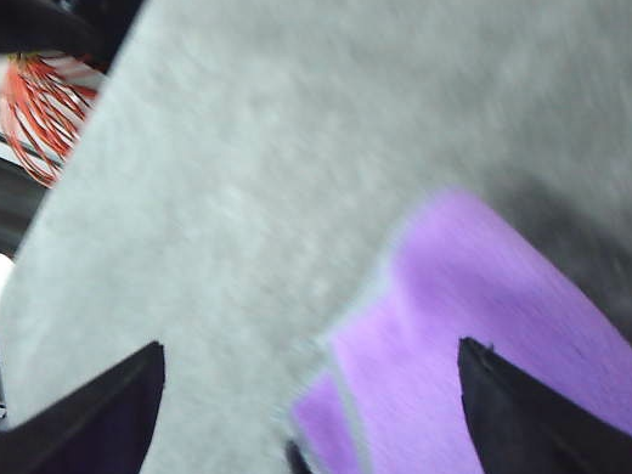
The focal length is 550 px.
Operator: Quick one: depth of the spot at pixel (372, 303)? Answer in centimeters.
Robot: Maybe 23.2 cm.
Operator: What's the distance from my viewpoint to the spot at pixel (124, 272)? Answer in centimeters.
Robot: Estimated at 44.8 cm.
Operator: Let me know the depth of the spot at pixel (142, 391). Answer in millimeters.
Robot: 109 mm.
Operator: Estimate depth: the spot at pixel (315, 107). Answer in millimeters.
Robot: The spot at pixel (315, 107) sits about 341 mm away.
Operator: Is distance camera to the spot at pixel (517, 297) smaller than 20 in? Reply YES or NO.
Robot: YES
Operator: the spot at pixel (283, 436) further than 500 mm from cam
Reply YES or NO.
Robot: NO
